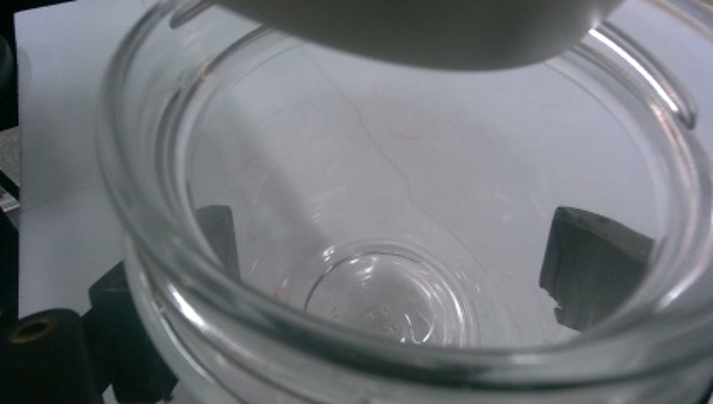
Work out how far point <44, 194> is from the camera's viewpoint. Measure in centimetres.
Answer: 21.1
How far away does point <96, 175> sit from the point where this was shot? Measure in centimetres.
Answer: 21.9
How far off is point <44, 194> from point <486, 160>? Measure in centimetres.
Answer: 26.4
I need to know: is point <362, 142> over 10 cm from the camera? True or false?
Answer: True
